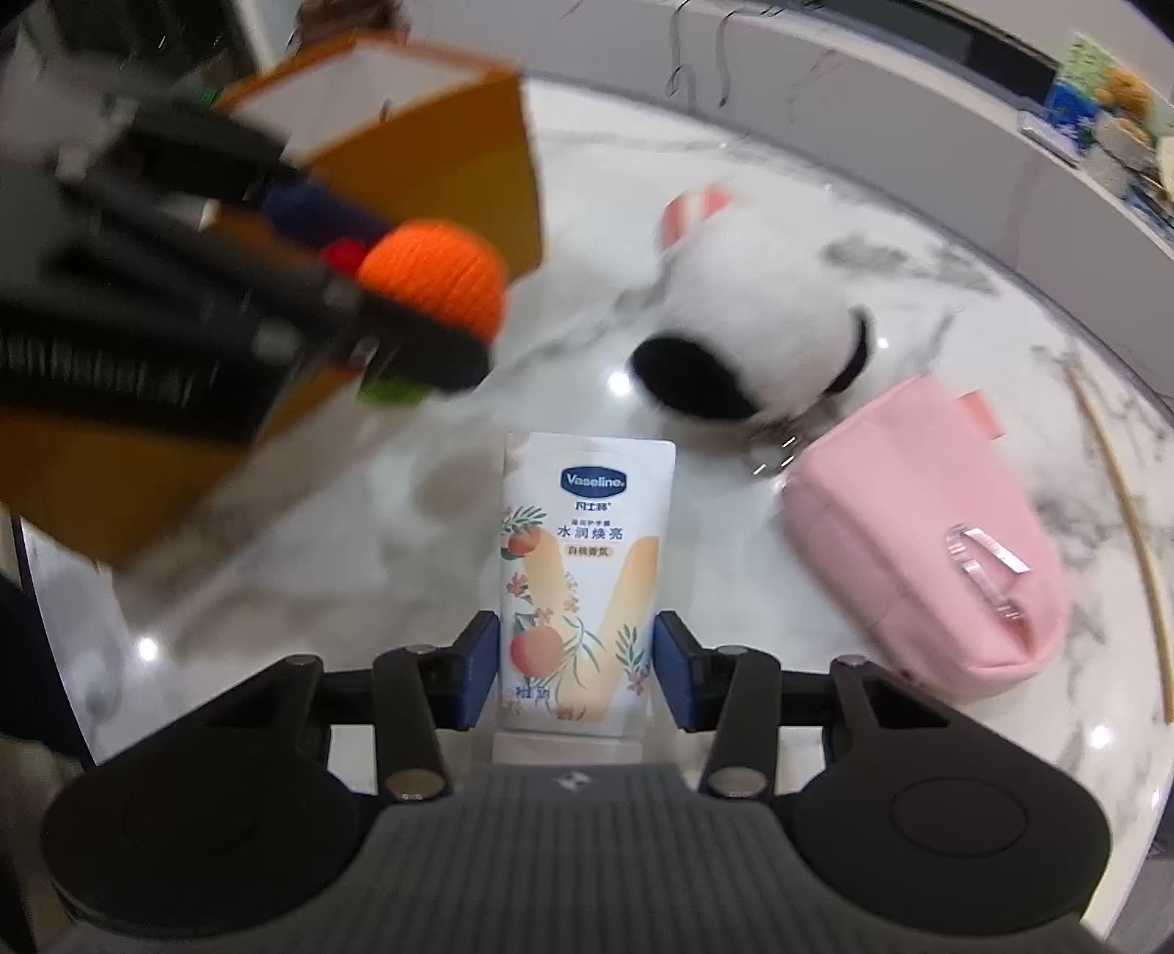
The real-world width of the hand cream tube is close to 0.039 m.
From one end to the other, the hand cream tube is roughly 0.077 m.
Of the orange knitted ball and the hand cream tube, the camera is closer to the orange knitted ball.
